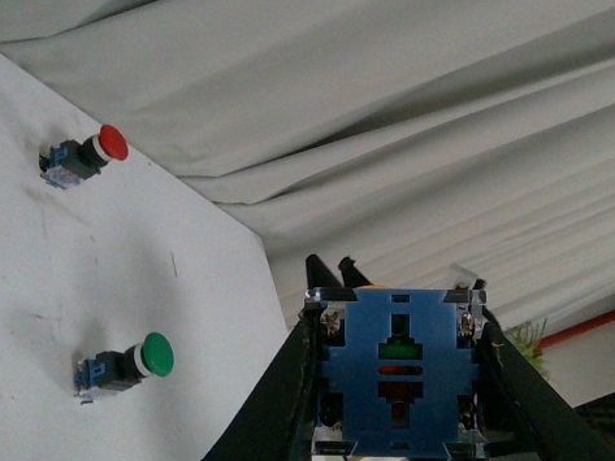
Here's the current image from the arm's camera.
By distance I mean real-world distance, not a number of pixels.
From pixel 594,25 to pixel 315,169 it is 44.0 centimetres.
The range from the camera to pixel 176,278 is 66.7 centimetres.
From where the picture was taken, pixel 29,156 is about 49.8 centimetres away.
For pixel 594,25 versus pixel 436,312, closer to the camera is pixel 436,312.
